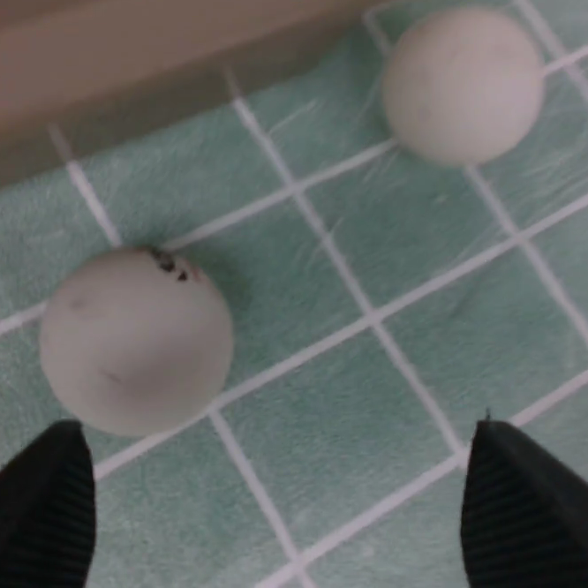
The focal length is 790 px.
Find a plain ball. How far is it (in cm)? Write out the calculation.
Location: (463, 74)
Endpoints: (382, 86), (544, 86)
Apparent size = 544 - 382 = 162 px
Physical size ≈ 3.9 cm
Depth = focal length × physical size / apparent size = 790 × 3.9 / 162 = 19.0 cm
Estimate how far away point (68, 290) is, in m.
0.156
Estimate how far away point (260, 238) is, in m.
0.200
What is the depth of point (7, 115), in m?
0.104
